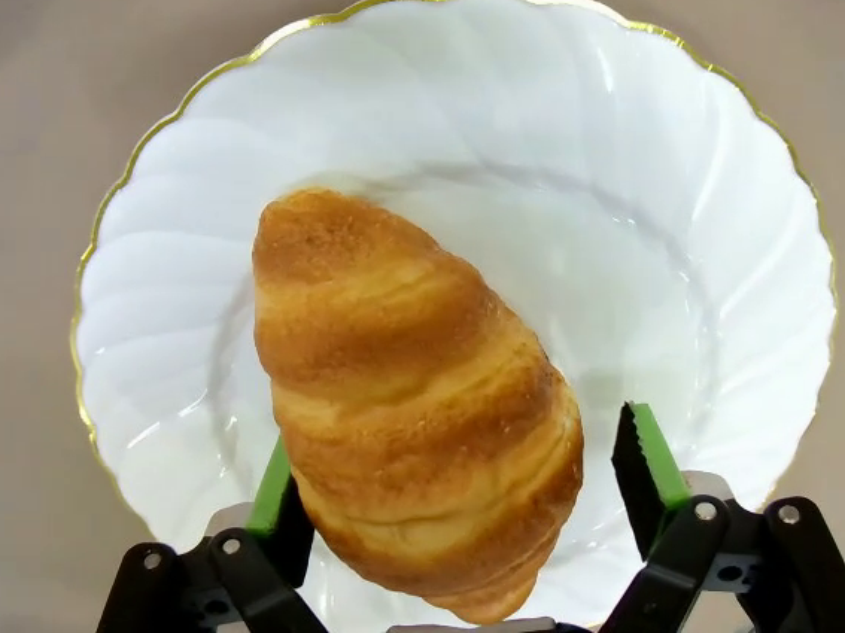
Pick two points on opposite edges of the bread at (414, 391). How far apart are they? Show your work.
Real size ≈ 6.0 cm
Edges: (294, 474), (521, 320)
Size in the image = √((521 - 294)² + (474 - 320)²) = 274 px
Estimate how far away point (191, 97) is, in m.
0.10
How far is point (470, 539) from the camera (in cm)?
10.5
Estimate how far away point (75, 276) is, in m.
0.13
